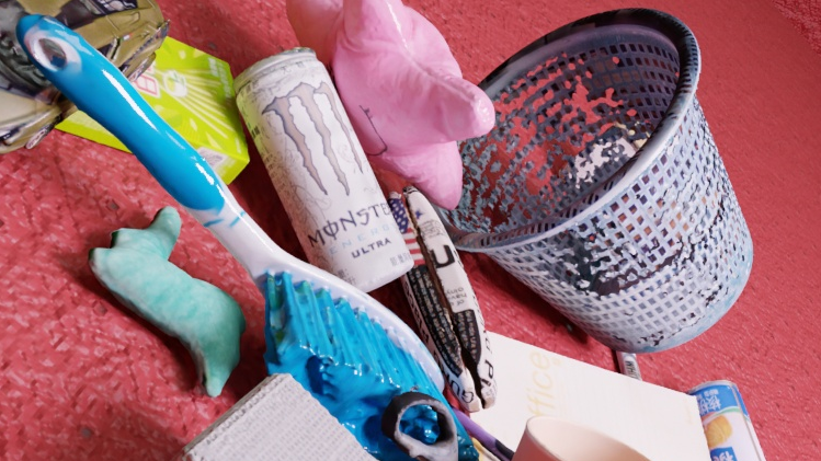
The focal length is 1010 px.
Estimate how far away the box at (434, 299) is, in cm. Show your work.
Edges: (401, 191), (483, 409)
Physical size ≈ 15.0 cm
Apparent size = √((483 − 401)² + (409 − 191)²) = 233 px
Depth = focal length × physical size ÷ apparent size = 1010 × 15.0 ÷ 233 = 65.0 cm
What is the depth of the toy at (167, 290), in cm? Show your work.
Edges: (114, 230), (229, 376)
Physical size ≈ 9.5 cm
Apparent size = √((229 − 114)² + (376 − 230)²) = 186 px
Depth = focal length × physical size ÷ apparent size = 1010 × 9.5 ÷ 186 = 51.6 cm
